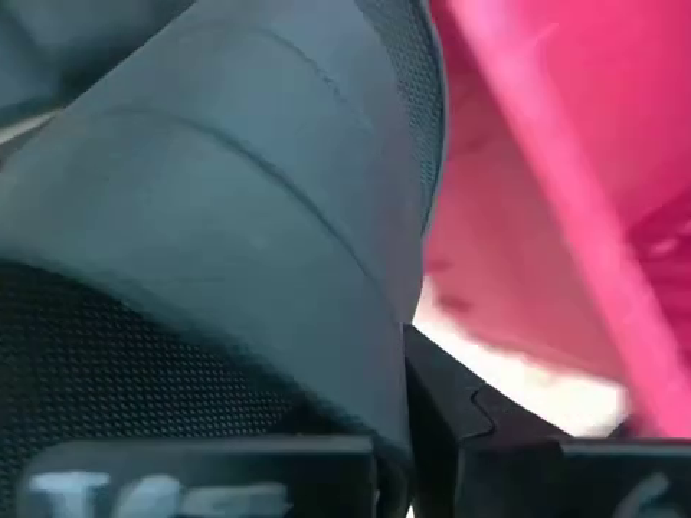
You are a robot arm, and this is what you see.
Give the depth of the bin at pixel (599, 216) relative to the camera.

15.6cm

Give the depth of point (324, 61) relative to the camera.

9.2cm

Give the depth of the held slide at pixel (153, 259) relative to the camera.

5.9cm

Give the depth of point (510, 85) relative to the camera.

15.0cm

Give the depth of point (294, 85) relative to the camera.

8.5cm

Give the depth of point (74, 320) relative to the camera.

9.3cm

